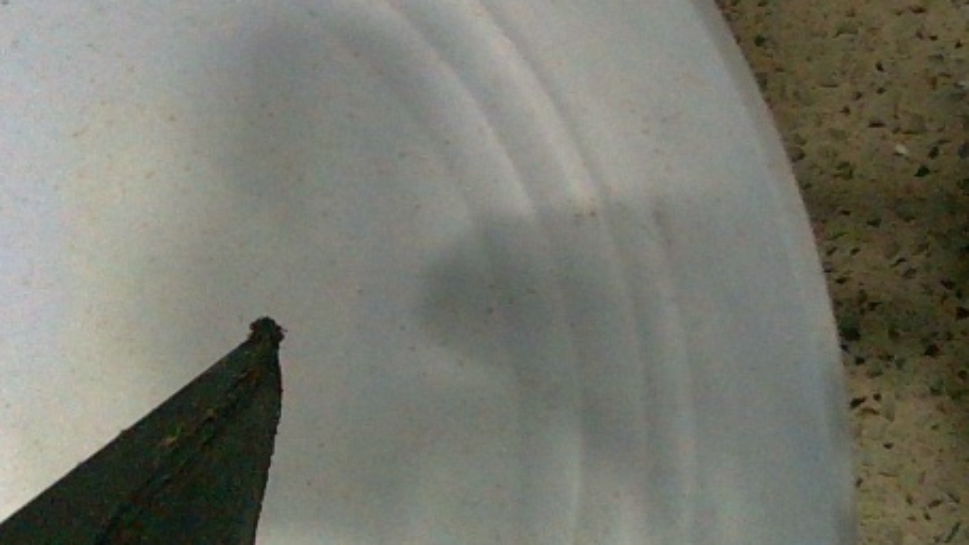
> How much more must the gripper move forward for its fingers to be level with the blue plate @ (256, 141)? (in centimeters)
roughly 2.9 cm
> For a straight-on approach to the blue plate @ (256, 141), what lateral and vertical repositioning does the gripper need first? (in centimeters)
left: 4.9 cm, then up: 1.4 cm
